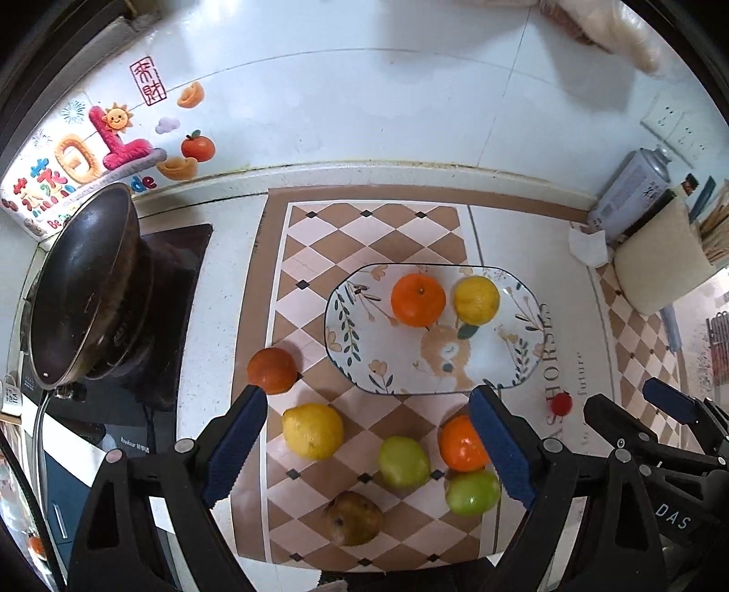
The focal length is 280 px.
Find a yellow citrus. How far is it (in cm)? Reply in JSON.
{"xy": [476, 299], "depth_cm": 29.0}
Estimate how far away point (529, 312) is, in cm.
32.2
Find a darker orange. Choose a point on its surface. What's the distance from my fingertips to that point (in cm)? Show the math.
Where the fingertips would meet: at (365, 381), depth ≈ 13.1 cm
Darker orange: at (272, 370), depth ≈ 27.0 cm
Forward = object depth - fingertip depth = 27.0 - 13.1 = 13.9 cm
Right of the fingertips ≈ -9.6 cm
Down from the fingertips ≈ 2.8 cm
Distance = √(forward² + right² + down²) = √(13.9² + (-9.6)² + 2.8²) = 17.1 cm
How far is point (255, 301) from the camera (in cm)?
34.9
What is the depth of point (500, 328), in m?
0.328
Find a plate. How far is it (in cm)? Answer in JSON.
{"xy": [340, 337], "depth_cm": 31.5}
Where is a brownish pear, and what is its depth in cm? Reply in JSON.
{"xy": [353, 518], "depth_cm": 20.8}
